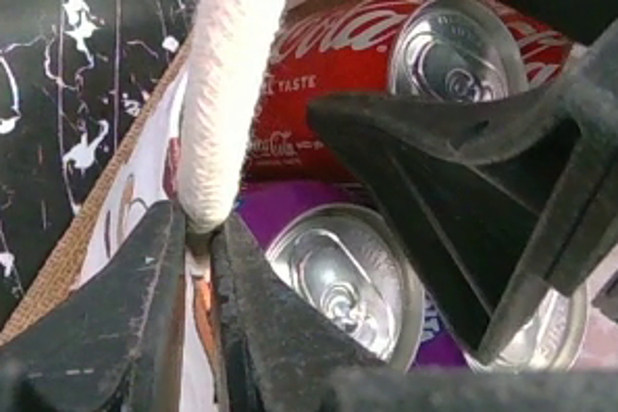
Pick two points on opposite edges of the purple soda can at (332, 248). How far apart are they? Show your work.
Actual size ≈ 7.4 cm
Edges: (257, 186), (463, 357)
Apparent size = √((463 − 257)² + (357 − 186)²) = 268 px
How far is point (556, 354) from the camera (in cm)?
23.8
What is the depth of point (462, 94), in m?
0.23
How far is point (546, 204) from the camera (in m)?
0.15
